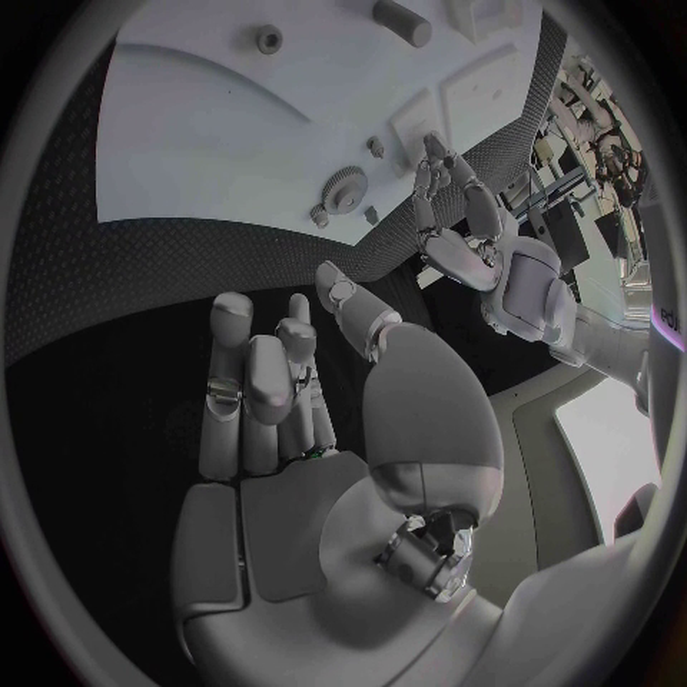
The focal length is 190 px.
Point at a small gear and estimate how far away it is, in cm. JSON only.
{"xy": [347, 189], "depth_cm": 19.3}
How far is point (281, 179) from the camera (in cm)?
15.6
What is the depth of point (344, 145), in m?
0.152
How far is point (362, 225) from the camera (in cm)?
32.4
